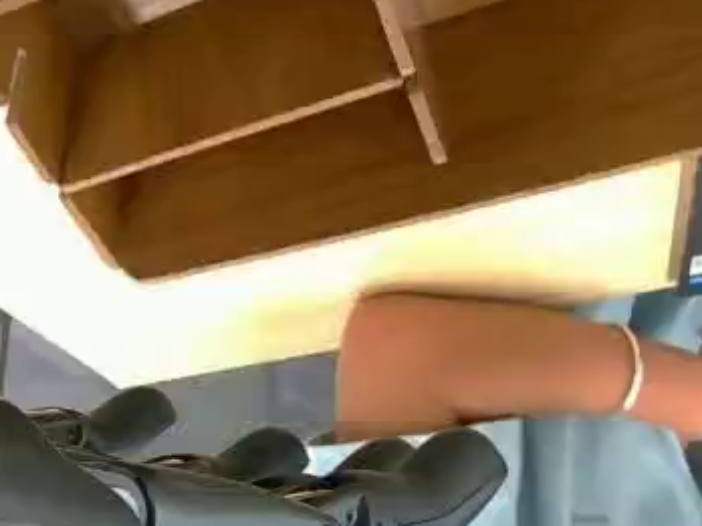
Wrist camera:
the surface at (575, 307) distance from lens ... 0.637 metres.
lens-to-surface at (438, 37) distance ... 0.248 metres.
depth at the surface at (596, 57) ... 0.229 metres.
camera range to the surface at (452, 91) ... 0.238 metres.
the surface at (499, 109) depth from viewpoint ... 0.231 metres.
